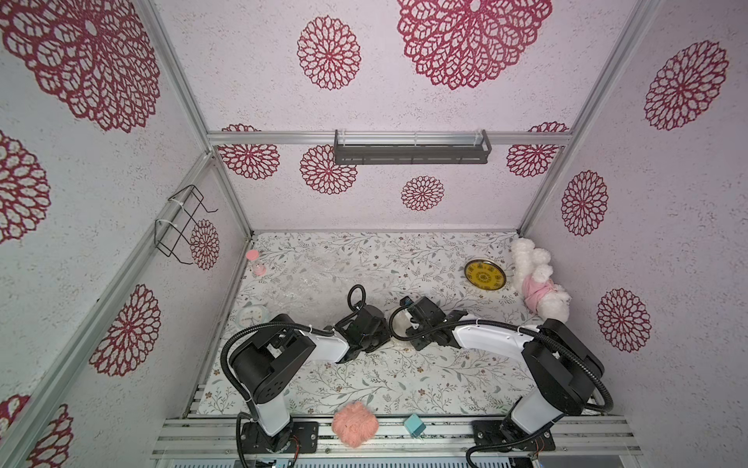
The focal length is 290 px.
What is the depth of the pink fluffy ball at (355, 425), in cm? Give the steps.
Opposite edges: (332, 425), (378, 425)
Real size ≈ 11.7 cm
Size in pixels = 378 - 332 = 46 px
Depth = focal length · real size / size in pixels = 290 · 11.7 / 46 = 73.8 cm
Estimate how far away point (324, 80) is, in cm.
83.0
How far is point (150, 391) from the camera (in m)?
0.742
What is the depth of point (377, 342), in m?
0.824
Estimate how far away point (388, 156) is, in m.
0.903
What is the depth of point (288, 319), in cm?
53.5
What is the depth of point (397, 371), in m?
0.870
